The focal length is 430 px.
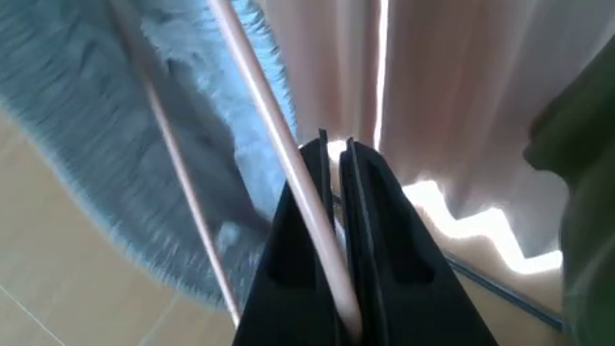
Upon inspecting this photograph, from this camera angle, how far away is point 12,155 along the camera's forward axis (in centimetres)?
139.7

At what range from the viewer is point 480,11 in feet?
1.76

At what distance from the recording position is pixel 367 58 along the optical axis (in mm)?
719

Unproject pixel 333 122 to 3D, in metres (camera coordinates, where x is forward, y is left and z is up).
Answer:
(0.930, -0.057, 0.110)

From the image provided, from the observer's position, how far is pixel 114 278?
1151 millimetres

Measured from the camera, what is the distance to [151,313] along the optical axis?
1.09 meters

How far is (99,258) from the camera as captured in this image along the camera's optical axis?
1.18 m

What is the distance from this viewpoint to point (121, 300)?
3.675ft

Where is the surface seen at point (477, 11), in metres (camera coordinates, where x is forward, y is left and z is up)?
(0.536, -0.214, 0.204)

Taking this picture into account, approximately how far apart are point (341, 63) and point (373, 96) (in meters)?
0.11

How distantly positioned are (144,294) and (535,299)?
0.96 meters

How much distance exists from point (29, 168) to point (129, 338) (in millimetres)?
685

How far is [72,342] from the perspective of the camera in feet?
3.60

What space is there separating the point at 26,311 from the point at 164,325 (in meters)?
0.42

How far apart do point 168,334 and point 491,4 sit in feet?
3.26

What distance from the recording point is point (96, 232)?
48.47 inches

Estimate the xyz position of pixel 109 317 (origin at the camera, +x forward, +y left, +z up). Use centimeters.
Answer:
(110.6, 51.4, -37.6)

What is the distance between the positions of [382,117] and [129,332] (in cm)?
82.4
